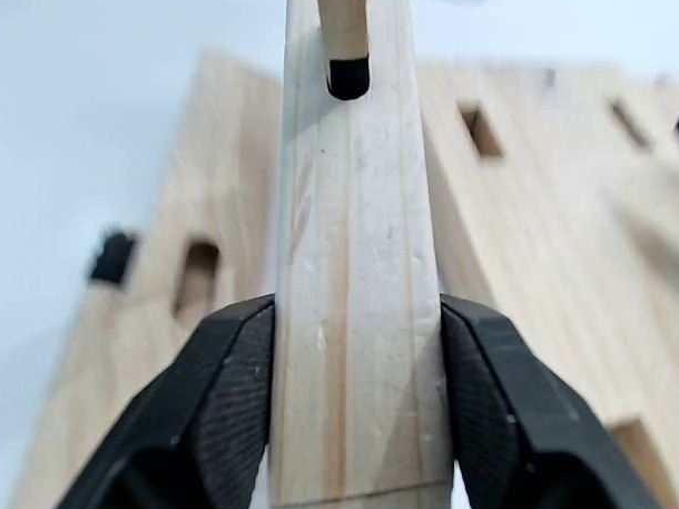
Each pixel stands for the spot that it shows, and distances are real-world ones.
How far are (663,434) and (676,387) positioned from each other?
0.019 metres

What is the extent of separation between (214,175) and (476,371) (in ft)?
0.424

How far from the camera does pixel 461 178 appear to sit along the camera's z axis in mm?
150

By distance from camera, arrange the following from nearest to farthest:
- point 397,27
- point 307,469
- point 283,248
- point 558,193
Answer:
1. point 307,469
2. point 283,248
3. point 397,27
4. point 558,193

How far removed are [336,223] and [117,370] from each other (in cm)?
8.6

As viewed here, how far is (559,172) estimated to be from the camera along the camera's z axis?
0.159 metres

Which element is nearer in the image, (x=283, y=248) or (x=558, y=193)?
(x=283, y=248)

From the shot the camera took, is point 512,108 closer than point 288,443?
No

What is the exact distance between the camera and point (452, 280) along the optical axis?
0.128 meters

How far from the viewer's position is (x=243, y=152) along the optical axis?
0.514 feet

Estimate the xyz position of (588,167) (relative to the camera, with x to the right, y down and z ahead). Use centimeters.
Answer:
(12.1, -4.2, 16.3)

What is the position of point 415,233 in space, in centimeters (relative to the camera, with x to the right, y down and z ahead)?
(2.0, -0.6, 9.0)

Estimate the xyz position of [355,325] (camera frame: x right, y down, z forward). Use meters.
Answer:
(0.004, 0.018, 0.081)

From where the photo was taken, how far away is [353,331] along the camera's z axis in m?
0.081

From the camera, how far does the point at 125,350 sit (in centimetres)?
11.2

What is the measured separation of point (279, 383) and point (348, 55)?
0.091m

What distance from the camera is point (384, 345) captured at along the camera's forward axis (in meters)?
0.079

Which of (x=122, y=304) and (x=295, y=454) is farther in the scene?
(x=122, y=304)

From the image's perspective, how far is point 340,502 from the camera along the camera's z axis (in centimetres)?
6.8

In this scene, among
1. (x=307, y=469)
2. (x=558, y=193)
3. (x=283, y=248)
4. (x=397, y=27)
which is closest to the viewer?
(x=307, y=469)

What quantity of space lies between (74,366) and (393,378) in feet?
0.340

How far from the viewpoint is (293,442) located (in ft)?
0.238
